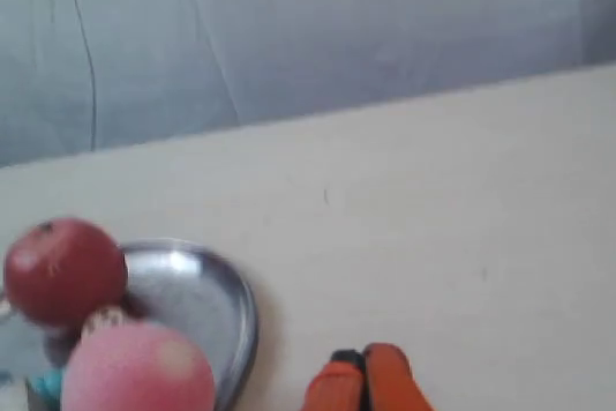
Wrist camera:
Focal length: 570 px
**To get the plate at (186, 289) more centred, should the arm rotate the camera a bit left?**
Yes.

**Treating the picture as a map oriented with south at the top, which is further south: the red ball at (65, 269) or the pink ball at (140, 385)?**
The red ball.

